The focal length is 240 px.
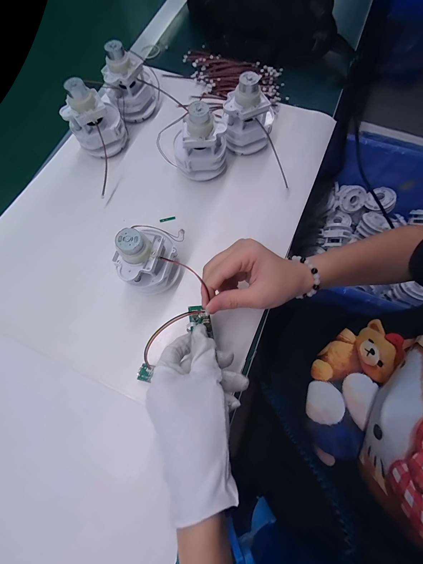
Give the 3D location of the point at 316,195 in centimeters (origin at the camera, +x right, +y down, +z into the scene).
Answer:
(28.2, -23.1, 64.0)

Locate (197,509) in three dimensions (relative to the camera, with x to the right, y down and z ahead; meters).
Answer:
(-0.009, 0.141, 0.148)

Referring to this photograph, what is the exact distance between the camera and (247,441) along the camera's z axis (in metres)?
0.43

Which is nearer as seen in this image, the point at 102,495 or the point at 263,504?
the point at 263,504

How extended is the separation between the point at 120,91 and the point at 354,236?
634mm

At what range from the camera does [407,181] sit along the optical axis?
630 millimetres

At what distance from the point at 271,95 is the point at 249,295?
1.157 feet

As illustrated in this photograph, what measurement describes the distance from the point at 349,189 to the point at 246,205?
1.618 feet

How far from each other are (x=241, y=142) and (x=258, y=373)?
1.113 feet

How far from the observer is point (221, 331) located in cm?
27.6

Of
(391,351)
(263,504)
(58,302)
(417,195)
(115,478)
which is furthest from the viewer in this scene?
(417,195)

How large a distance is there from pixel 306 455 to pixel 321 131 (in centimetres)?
45.7

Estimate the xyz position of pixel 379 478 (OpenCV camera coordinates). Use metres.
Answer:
(0.166, 0.194, 0.235)

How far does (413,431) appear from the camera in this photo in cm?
21.1

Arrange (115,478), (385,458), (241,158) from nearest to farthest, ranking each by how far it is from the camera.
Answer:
1. (385,458)
2. (241,158)
3. (115,478)

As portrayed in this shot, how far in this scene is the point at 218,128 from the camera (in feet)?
0.97

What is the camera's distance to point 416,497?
0.19m

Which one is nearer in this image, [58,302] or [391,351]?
[391,351]

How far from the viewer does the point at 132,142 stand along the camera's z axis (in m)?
0.37

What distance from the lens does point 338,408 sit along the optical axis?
1.054 feet

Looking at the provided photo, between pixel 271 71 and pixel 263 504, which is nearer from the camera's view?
pixel 263 504

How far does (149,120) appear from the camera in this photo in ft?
1.25

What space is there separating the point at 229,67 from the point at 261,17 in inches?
3.93
